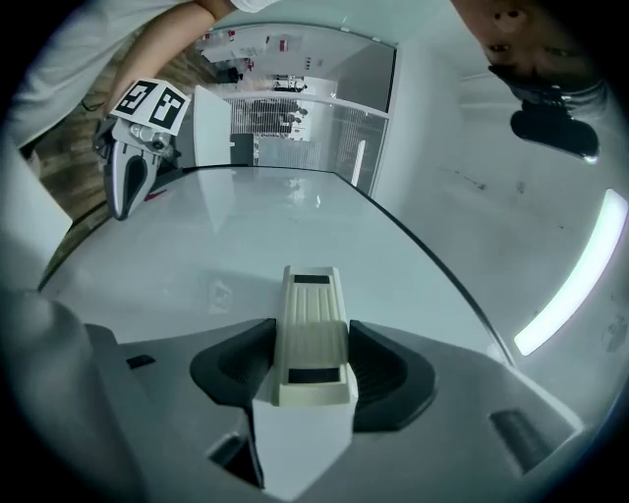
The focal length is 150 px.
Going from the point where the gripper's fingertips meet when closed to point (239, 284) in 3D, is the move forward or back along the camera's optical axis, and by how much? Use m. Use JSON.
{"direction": "forward", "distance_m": 0.052}

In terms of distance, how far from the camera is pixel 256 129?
1.18 metres

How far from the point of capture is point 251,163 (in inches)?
52.71

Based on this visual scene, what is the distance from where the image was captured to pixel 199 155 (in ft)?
2.56

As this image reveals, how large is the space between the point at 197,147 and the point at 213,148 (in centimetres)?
23.0

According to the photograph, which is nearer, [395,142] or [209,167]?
[209,167]

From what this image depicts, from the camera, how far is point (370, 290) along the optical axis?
6.73 inches

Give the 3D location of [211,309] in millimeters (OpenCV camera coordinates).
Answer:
(-106, 59, 128)

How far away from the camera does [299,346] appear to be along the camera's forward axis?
8.3 cm

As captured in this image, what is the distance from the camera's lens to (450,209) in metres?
1.72

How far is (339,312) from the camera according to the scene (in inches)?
3.95

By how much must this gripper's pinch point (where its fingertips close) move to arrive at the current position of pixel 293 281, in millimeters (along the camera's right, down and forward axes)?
(-10, -30, 6)

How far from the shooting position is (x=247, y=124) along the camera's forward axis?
1.13 m

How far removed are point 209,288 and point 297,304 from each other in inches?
4.63

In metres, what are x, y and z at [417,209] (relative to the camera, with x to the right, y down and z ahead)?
(1.485, -0.619, 1.901)

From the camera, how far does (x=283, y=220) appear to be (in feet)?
0.96

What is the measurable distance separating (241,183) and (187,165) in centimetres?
79.4

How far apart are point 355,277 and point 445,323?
0.421 ft

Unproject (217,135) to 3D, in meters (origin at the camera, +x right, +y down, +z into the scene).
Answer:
(-0.827, -0.983, 0.924)

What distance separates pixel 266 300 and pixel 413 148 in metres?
2.21

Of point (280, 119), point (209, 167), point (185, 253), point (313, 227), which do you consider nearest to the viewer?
point (185, 253)

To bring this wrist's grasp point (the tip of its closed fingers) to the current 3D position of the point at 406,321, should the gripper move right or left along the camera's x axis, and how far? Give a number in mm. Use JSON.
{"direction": "right", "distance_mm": 105}

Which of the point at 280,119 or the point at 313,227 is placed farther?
the point at 280,119

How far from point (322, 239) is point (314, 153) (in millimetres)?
1509

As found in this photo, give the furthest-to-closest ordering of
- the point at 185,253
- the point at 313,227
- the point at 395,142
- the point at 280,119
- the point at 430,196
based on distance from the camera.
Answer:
the point at 430,196, the point at 395,142, the point at 280,119, the point at 313,227, the point at 185,253

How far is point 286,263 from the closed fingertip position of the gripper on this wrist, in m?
0.10

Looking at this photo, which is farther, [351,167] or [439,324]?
[351,167]
